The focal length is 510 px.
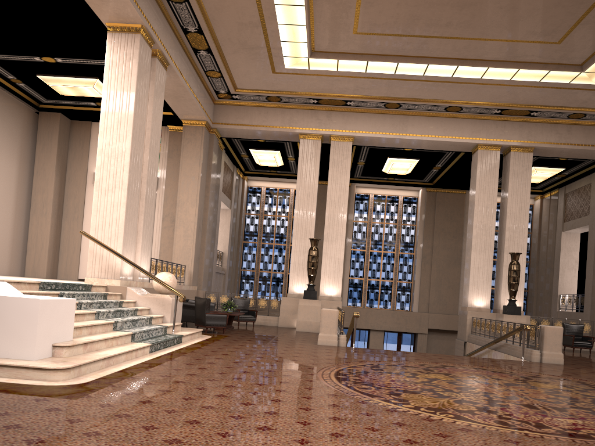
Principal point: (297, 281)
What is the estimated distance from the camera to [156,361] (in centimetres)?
707

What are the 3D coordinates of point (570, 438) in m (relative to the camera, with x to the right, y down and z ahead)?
(2.39, 1.37, 4.47)

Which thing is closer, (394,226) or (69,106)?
(69,106)

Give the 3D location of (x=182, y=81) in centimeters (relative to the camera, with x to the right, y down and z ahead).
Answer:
(-298, -519, 1322)

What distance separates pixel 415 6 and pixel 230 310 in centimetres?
843

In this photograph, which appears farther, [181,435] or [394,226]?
[394,226]

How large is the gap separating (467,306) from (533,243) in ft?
29.9

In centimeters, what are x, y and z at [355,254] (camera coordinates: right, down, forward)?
(271, -127, 2397)

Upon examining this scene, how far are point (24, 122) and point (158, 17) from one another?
7499mm

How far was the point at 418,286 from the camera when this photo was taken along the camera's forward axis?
23.2 metres

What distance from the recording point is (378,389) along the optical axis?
6.19 m

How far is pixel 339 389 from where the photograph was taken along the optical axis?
604 cm

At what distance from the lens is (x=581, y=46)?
39.7ft

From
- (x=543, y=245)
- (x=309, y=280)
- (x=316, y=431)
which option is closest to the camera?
(x=316, y=431)

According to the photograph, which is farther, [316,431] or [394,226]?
[394,226]

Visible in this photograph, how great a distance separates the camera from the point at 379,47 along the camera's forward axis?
12.9 meters

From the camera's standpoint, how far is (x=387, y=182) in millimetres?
23130

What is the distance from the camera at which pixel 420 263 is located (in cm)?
2323

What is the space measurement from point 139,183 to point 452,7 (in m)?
7.70

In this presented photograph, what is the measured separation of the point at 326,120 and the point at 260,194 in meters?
8.18

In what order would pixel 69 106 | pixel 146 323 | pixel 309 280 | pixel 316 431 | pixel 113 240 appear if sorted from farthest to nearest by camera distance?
pixel 69 106 → pixel 309 280 → pixel 113 240 → pixel 146 323 → pixel 316 431

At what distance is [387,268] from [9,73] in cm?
1642

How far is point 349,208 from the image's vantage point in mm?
23467
